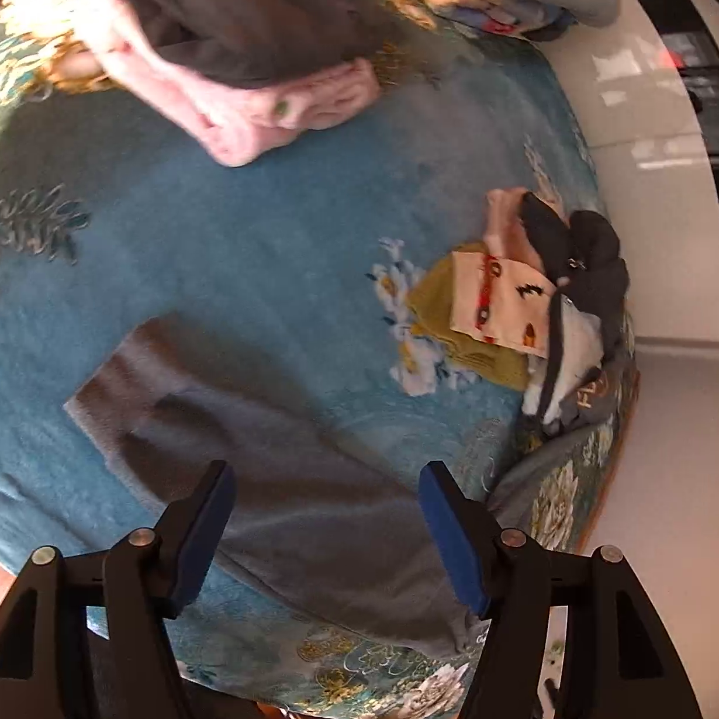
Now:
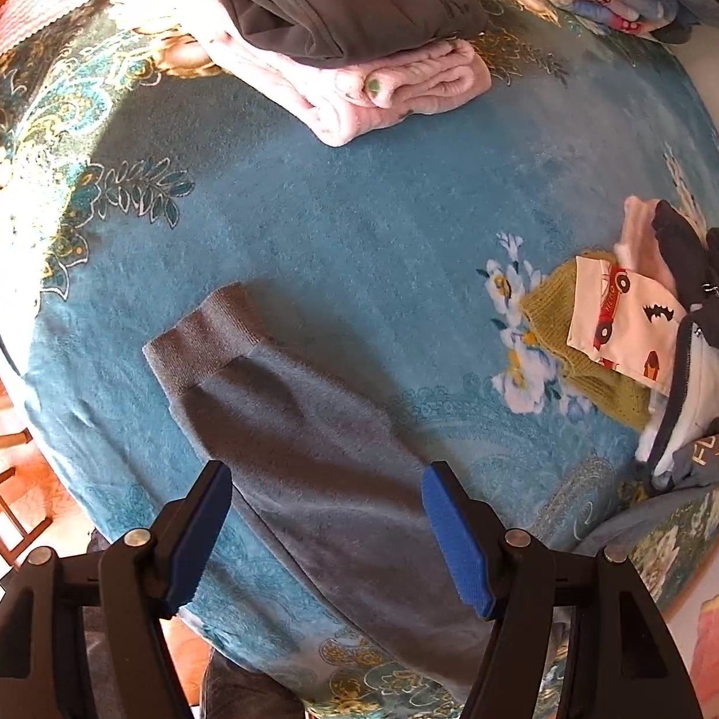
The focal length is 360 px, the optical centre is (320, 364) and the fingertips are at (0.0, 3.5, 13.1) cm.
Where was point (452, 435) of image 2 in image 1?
[363, 428]
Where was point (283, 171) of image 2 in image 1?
[181, 195]
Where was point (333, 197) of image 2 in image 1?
[232, 219]
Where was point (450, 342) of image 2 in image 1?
[350, 345]
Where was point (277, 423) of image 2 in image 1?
[212, 453]
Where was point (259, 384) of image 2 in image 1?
[190, 419]
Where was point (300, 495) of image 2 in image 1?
[249, 516]
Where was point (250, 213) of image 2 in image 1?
[152, 243]
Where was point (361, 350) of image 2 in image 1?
[273, 367]
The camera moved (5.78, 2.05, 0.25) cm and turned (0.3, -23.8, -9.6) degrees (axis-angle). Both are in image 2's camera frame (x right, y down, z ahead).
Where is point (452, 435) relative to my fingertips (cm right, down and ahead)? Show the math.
Same point in image 1: (363, 428)
Lens distortion: too large to triangulate
Estimated depth ≈ 33.1 cm
Right of the camera ≈ 12.8 cm
Down from the camera ≈ 7.0 cm
Offset = (right, down, depth) − fingertips = (12.8, 7.0, 33.1) − (0.0, 3.5, 13.1) = (12.8, 3.5, 20.0) cm
Between the fingers? no
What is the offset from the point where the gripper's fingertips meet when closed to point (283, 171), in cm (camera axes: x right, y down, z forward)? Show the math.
Same point in image 1: (181, 195)
Lens distortion: too large to triangulate
Estimated depth ≈ 28.7 cm
Right of the camera ≈ -3.4 cm
Down from the camera ≈ -17.2 cm
Offset = (right, down, depth) − fingertips = (-3.4, -17.2, 28.7) − (0.0, 3.5, 13.1) = (-3.4, -20.7, 15.6) cm
Between the fingers? no
